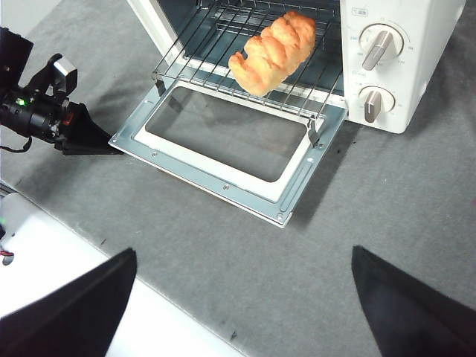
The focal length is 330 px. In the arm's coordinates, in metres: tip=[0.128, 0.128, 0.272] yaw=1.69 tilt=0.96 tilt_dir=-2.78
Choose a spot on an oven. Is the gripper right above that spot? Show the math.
Oven: at (416, 45)
Where the gripper would land: (327, 338)
Offset right in the picture ≈ 0.112 m
Offset up in the picture ≈ 0.194 m
Picture right, in the arm's axes = (cos(yaw), sin(yaw)) = (cos(1.69), sin(1.69)) = (-0.119, 0.993)
Picture up, in the arm's axes = (-sin(yaw), cos(yaw)) = (-0.993, -0.119)
Move = offset right · picture right + offset up · picture up = 0.112 · (-0.119, 0.993) + 0.194 · (-0.993, -0.119) = (-0.206, 0.088) m
New position = tip + move = (0.128, 0.128) + (-0.206, 0.088) = (-0.078, 0.216) m
Length of the move = √((-0.206)² + 0.088²) = 0.224 m
Lined up (within 0.02 m)? 0.224 ≥ 0.02, so no
